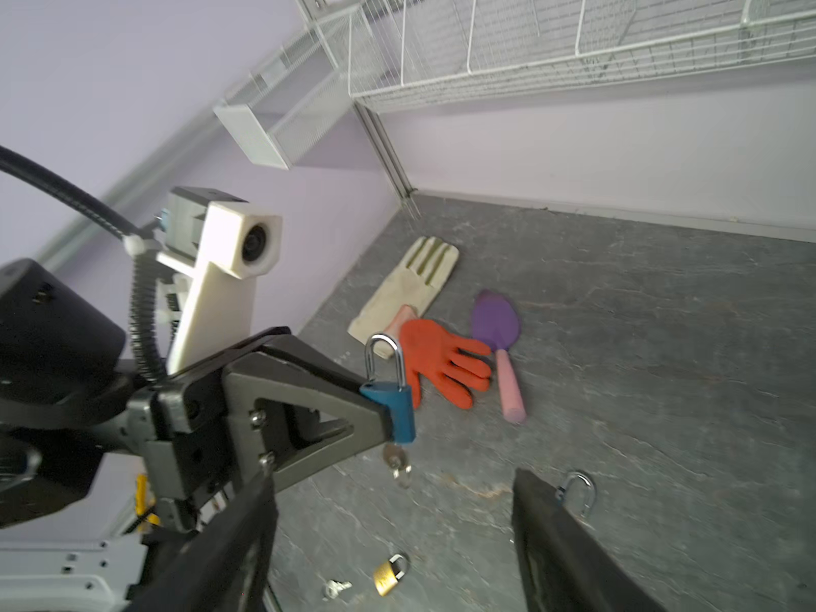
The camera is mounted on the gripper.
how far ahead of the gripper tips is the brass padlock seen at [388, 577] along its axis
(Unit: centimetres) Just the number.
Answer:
15.5
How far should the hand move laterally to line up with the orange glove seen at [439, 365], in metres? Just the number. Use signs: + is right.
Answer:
0.076
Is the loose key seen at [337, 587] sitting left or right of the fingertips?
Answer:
left
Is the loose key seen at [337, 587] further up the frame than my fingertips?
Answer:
no
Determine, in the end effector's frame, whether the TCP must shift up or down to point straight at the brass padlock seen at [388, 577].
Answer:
down
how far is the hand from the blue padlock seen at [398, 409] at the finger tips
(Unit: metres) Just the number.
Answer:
0.062
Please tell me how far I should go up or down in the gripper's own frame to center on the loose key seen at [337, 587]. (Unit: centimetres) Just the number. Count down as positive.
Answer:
40.5
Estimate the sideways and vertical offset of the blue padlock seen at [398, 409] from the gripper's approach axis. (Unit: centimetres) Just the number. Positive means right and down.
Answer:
0.5, 2.7
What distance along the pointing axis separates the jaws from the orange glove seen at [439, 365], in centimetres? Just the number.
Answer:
35.4
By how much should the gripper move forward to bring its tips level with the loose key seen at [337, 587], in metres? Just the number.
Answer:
0.164
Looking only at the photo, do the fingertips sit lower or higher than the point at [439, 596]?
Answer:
higher
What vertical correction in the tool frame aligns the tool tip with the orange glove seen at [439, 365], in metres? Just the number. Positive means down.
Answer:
0.234
